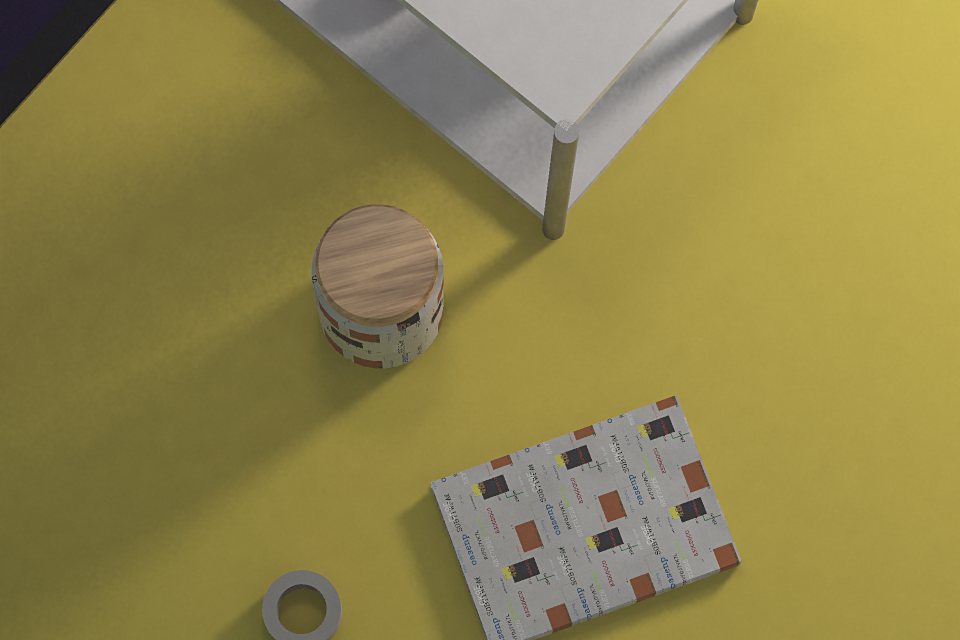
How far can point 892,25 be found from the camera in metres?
1.80

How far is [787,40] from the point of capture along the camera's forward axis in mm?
1793

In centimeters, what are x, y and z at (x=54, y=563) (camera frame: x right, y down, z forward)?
(-27.5, 15.7, 169.9)

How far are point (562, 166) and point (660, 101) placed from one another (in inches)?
7.53

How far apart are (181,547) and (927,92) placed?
0.59 meters

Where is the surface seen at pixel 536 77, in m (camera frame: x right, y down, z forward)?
(0.034, -0.144, 1.565)

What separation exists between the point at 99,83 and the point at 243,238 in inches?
5.81

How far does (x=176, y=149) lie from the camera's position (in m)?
1.77

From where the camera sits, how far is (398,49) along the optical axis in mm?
1776

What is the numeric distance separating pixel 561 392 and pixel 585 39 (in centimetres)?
26.8

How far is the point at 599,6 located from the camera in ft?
5.17

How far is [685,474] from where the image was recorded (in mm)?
1705

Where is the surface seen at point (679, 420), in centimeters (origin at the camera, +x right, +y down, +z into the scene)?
(13.0, 6.5, 171.4)

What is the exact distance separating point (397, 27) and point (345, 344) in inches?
9.21

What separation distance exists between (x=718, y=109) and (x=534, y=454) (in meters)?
0.27

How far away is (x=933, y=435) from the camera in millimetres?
1727

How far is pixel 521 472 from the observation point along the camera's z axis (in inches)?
67.09

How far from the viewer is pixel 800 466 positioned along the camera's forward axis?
172.1 centimetres
